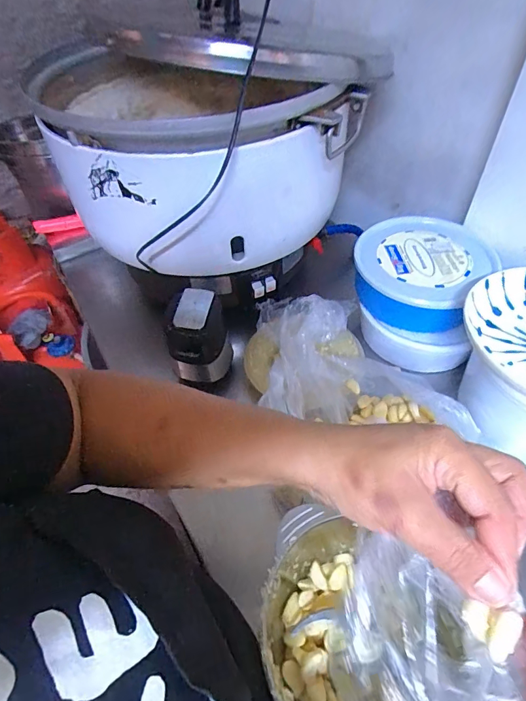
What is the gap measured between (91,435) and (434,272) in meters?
0.513

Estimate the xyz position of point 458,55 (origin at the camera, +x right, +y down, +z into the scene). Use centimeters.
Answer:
(29.0, -43.6, 59.2)

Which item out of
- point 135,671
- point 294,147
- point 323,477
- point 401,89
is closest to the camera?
point 135,671

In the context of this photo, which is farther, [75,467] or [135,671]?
[75,467]

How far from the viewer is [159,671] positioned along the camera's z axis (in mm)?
182

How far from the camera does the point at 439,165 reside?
70.1cm

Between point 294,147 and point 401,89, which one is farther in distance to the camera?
point 401,89

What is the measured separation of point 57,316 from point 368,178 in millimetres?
892

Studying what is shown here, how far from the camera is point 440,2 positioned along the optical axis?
0.572 metres

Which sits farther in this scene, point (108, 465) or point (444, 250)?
point (444, 250)

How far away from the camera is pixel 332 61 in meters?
0.484

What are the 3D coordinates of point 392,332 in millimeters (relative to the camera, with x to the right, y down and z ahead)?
(201, -28, 623)

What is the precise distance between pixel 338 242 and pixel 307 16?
1.356 ft

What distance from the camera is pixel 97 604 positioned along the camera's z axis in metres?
0.187

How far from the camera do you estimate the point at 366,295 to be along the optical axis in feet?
2.102

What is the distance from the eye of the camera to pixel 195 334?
57.7cm

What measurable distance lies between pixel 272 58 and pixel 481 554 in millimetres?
513

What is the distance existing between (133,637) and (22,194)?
55.14 inches

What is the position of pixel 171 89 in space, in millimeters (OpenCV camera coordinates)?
(-160, -459, 702)

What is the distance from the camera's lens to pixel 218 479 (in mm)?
280

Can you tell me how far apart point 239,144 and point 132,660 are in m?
0.480

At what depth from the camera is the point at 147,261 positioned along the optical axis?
58.9 cm

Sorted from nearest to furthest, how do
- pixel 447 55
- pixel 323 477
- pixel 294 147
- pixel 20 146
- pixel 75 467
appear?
pixel 323 477
pixel 75 467
pixel 294 147
pixel 447 55
pixel 20 146
